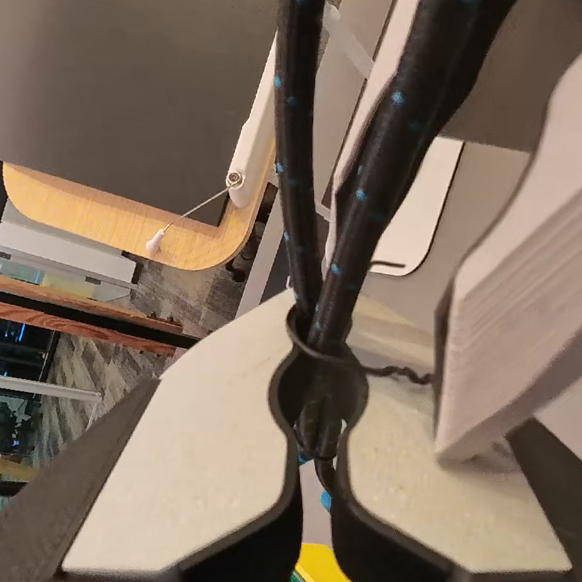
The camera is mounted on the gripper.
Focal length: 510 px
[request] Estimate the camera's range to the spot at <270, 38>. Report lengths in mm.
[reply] 411 millimetres
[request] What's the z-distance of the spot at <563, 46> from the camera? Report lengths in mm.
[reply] 107 millimetres
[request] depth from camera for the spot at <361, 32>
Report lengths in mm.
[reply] 680 millimetres
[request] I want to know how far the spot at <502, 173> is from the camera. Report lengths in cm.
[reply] 40.9 centimetres
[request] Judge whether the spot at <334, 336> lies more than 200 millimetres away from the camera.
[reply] No
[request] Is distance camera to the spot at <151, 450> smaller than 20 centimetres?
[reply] Yes
